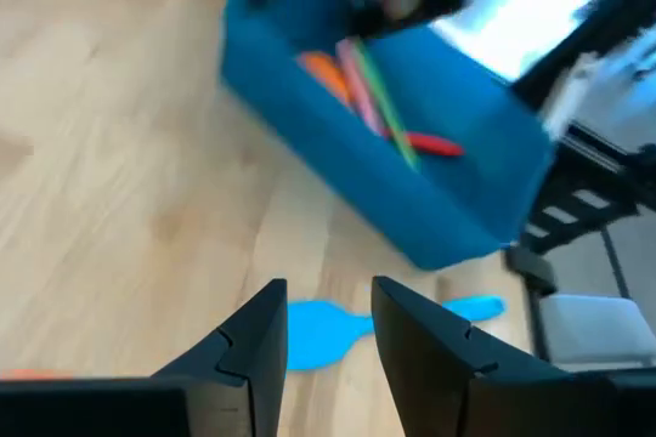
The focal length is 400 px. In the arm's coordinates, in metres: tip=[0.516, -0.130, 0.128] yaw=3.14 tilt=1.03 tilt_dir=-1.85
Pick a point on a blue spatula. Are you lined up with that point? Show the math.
Blue spatula: pixel (317, 333)
Spot straight below the gripper: (211, 386)
Offset right in the picture ≈ 0.059 m
Offset up in the picture ≈ 0.035 m
Picture right, in the arm's axes = (cos(yaw), sin(yaw)) = (cos(3.14), sin(3.14)) = (-1.000, 0.002)
Picture up, in the arm's axes = (-sin(yaw), cos(yaw)) = (-0.002, -1.000)
Move = offset right × picture right + offset up × picture up = 0.059 × (-1.000, 0.002) + 0.035 × (-0.002, -1.000) = (-0.059, -0.035) m
Goal = tip + move = (0.516, -0.130) + (-0.059, -0.035) = (0.457, -0.165) m
Distance to move = √((-0.059)² + (-0.035)²) = 0.069 m
Lined up (within 0.02 m)? 0.069 ≥ 0.02, so no
